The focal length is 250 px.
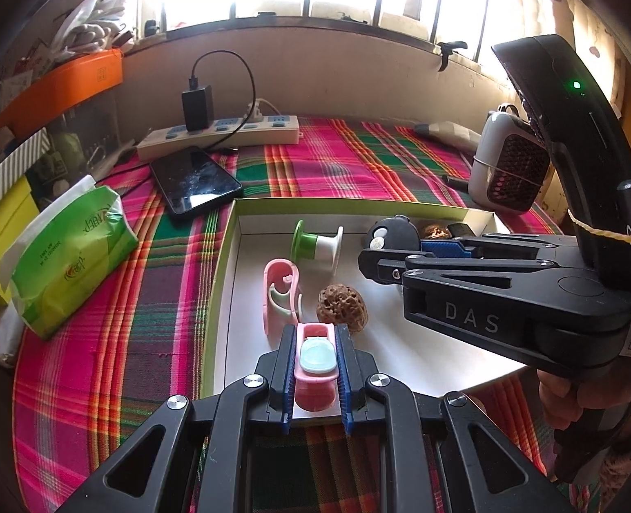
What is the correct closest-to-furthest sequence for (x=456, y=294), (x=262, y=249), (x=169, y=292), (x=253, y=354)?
(x=456, y=294) < (x=253, y=354) < (x=169, y=292) < (x=262, y=249)

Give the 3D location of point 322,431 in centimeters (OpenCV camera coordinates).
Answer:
(0.3, 9.1, 10.8)

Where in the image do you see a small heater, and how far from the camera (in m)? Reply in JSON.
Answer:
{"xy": [507, 170], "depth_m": 0.228}

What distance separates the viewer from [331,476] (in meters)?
0.091

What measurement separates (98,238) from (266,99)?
0.416 m

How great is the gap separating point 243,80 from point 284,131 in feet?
0.658

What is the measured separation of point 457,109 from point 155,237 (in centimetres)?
66.5

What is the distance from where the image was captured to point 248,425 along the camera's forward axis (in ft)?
0.190

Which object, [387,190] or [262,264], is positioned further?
[387,190]

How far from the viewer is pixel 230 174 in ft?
0.820

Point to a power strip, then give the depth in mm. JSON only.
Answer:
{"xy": [217, 133], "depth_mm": 308}

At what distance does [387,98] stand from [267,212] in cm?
45.3

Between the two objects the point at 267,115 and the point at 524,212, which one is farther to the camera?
the point at 267,115

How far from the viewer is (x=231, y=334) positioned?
140 millimetres

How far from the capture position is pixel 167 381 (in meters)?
0.116

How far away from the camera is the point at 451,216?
20.2 centimetres

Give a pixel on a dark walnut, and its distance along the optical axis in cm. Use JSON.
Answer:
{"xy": [342, 307], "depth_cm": 13.1}

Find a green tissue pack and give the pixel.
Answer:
[70, 252]

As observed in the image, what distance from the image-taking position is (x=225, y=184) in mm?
238

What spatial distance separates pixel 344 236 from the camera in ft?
0.673

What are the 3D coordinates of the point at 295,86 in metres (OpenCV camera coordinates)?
(-0.039, -0.336, 0.416)

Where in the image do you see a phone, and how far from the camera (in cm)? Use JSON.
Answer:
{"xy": [195, 180], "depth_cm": 24.3}
